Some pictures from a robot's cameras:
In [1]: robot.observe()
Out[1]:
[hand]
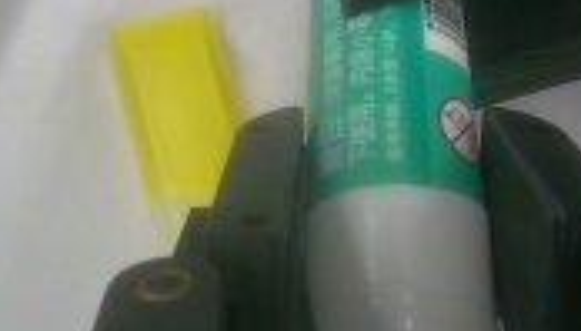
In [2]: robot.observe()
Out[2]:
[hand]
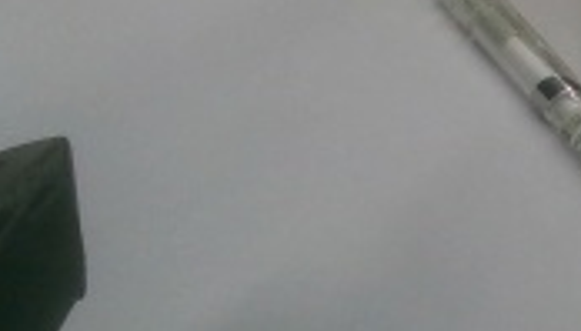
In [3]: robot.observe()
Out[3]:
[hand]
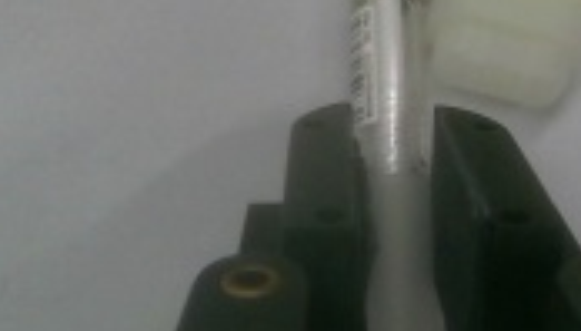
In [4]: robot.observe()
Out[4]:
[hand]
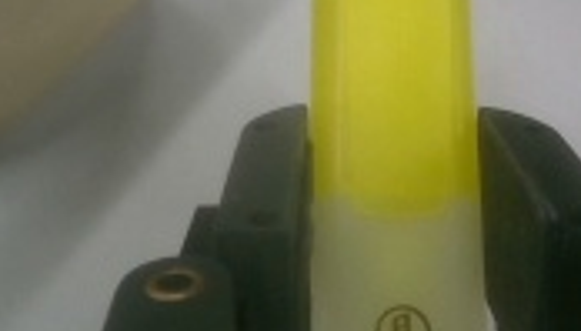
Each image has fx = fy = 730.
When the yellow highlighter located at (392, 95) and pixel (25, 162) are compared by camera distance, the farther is pixel (25, 162).
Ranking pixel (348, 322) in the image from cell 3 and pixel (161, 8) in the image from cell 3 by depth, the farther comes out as pixel (161, 8) in the image from cell 3.
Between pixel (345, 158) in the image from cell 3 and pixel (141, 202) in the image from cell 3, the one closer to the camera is pixel (345, 158) in the image from cell 3.
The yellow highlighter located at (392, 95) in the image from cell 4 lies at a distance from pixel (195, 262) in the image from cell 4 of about 1 inch.
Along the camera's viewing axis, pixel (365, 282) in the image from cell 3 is 3 inches out.
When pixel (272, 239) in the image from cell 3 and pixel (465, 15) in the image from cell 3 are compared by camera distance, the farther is pixel (465, 15) in the image from cell 3.
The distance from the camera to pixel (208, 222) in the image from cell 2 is 6 inches.
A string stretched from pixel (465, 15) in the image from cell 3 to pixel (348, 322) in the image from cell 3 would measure 2 inches.
